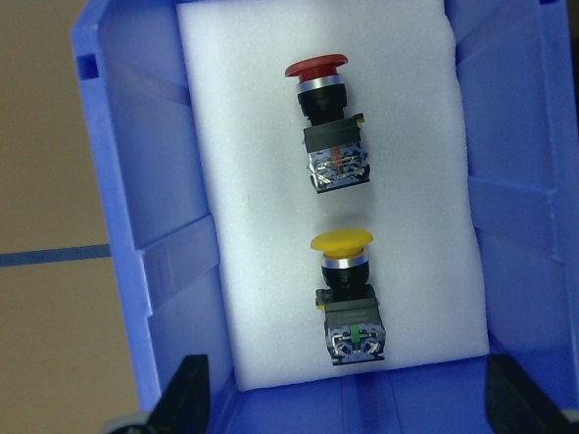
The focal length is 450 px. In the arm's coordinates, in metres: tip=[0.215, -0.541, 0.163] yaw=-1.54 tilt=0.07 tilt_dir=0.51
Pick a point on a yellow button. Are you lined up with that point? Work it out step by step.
Yellow button: at (345, 243)
Where the gripper would land: (344, 286)
Offset right in the image ≈ 0.001 m
Offset up in the image ≈ 0.026 m
Image right, in the arm's axes = (cos(yaw), sin(yaw)) = (cos(-1.54), sin(-1.54)) = (0.031, -1.000)
Image up, in the arm's axes = (-sin(yaw), cos(yaw)) = (1.000, 0.031)
Move = offset right * image right + offset up * image up = 0.001 * (0.031, -1.000) + 0.026 * (1.000, 0.031) = (0.026, 0.000) m
Goal = tip + move = (0.215, -0.541) + (0.026, 0.000) = (0.241, -0.541) m
Distance to move = sqrt(0.026^2 + 0.000^2) = 0.026 m
Lined up (within 0.02 m)? 0.026 >= 0.02, so no
